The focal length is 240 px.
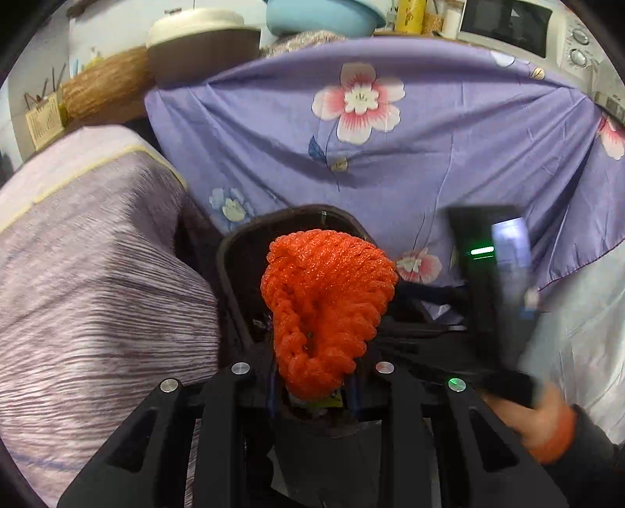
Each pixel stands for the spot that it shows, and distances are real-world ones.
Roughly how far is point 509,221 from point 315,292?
4.83 inches

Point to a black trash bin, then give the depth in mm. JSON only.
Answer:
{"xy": [234, 250], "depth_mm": 324}

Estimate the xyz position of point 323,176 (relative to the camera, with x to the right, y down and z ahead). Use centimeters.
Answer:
(1.9, -16.9, 45.1)

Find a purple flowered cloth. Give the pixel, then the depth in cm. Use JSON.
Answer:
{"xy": [390, 136], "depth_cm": 34.1}

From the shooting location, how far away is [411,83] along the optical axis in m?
0.29

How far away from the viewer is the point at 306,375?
0.08m

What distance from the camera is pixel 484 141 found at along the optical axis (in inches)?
11.30

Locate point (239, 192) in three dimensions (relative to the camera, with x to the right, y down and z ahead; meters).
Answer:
(-0.170, -0.159, 0.513)

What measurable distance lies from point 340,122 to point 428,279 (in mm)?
389

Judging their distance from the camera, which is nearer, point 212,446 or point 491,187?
point 212,446

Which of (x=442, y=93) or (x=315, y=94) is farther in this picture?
(x=315, y=94)

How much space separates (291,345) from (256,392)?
0.02 meters

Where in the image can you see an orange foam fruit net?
[326, 308]

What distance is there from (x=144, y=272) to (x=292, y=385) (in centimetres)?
9.8

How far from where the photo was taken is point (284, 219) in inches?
13.93

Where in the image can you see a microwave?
(519, 27)

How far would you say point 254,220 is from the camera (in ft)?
1.12

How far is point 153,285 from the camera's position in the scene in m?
0.11

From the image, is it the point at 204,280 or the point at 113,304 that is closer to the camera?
the point at 113,304

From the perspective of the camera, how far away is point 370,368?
0.261 ft

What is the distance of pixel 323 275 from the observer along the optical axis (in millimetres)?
99
